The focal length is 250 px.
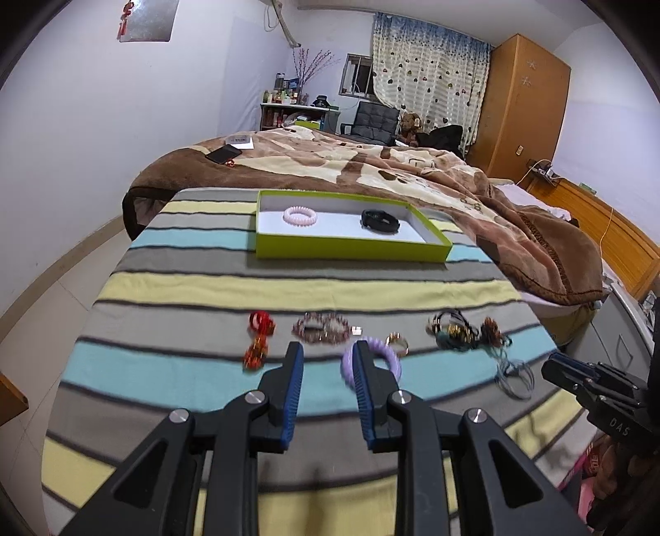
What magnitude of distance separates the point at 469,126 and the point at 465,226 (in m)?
2.121

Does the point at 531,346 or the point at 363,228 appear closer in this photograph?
the point at 531,346

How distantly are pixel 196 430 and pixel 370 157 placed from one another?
123.9cm

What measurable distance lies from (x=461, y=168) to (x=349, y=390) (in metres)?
1.486

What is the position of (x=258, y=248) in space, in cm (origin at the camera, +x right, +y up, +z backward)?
(-7.8, 4.0, -28.2)

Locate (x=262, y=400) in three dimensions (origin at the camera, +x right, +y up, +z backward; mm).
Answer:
(-21, -39, -75)

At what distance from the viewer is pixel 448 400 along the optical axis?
183 mm

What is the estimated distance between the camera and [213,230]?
0.324 meters

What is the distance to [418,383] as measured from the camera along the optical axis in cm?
19.5

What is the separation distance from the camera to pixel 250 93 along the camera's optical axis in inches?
72.52

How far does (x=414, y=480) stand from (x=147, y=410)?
0.178 m

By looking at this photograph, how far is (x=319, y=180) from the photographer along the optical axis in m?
0.749

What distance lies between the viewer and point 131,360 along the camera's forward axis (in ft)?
0.510

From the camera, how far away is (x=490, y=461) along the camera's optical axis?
0.148 ft

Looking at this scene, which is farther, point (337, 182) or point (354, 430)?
point (337, 182)

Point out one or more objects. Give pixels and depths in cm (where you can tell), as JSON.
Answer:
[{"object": "green tray", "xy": [351, 250], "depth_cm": 30.8}, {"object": "phone", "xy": [225, 154], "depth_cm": 79.6}, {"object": "wooden wardrobe", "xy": [524, 107]}, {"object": "black band", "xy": [379, 220]}, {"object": "pink coil bracelet", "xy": [300, 214]}, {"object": "striped cloth", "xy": [207, 289], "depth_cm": 23.7}]

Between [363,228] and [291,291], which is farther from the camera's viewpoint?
[363,228]

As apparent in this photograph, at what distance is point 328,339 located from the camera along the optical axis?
21.7 cm
